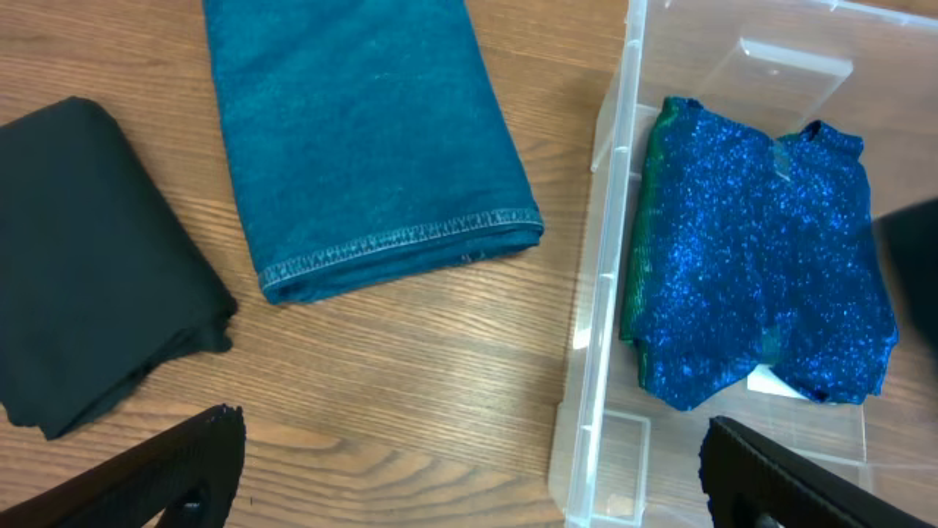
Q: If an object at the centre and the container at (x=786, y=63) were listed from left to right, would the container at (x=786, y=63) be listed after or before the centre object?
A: After
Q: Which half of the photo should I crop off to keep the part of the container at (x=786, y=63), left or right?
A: Left
